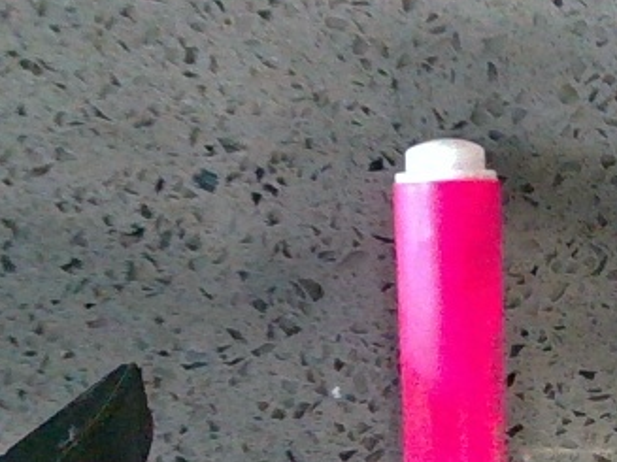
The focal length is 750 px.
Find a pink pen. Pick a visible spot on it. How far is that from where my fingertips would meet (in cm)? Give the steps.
Where the fingertips would meet: pixel (441, 391), depth ≈ 10.0 cm
Pink pen: pixel (446, 193), depth ≈ 10.4 cm
Forward = object depth - fingertip depth = 10.4 - 10.0 = 0.4 cm
Right of the fingertips ≈ 0.1 cm
Down from the fingertips ≈ -2.7 cm
Straight-line distance = sqrt(forward^2 + right^2 + down^2) = sqrt(0.4^2 + 0.1^2 + (-2.7)^2) = 2.7 cm
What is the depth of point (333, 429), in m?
0.118
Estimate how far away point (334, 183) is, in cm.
11.6
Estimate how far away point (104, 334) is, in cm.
11.8
